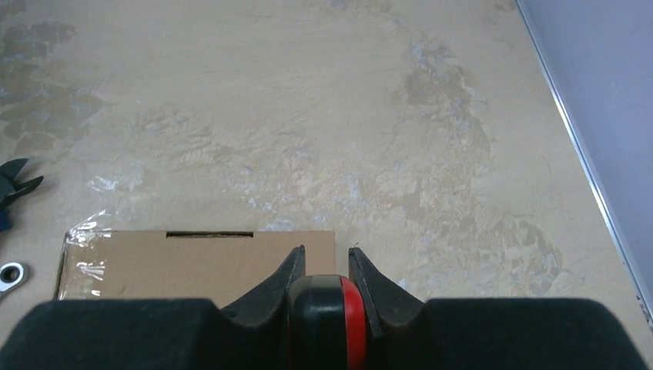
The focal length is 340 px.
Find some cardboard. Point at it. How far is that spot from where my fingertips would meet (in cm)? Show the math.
Where the fingertips would meet: at (328, 249), depth ≈ 14.8 cm
Cardboard: at (123, 264), depth ≈ 28.0 cm
Forward = object depth - fingertip depth = 28.0 - 14.8 = 13.2 cm
Right of the fingertips ≈ -17.5 cm
Down from the fingertips ≈ 3.7 cm
Straight-line distance = sqrt(forward^2 + right^2 + down^2) = sqrt(13.2^2 + (-17.5)^2 + 3.7^2) = 22.2 cm
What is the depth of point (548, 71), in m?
0.408
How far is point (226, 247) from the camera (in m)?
0.293
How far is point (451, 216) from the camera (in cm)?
33.6
